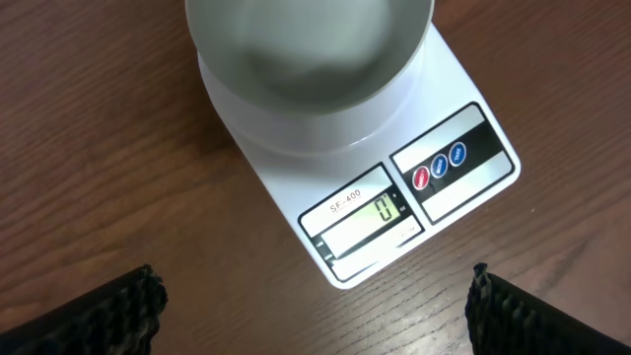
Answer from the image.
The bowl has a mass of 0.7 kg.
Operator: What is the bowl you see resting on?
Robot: The bowl is resting on a white digital scale.
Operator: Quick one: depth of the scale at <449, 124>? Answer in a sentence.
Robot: In camera coordinates, the scale at <449, 124> has a depth of 209 mm.
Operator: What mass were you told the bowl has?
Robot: The bowl has a mass of 0.7 kg.
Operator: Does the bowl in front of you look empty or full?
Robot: It looks empty.
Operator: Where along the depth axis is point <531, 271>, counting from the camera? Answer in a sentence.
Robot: The distance from the camera to point <531, 271> is 225 mm.
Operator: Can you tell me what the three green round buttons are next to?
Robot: They aren't green; one is red and two are blue.
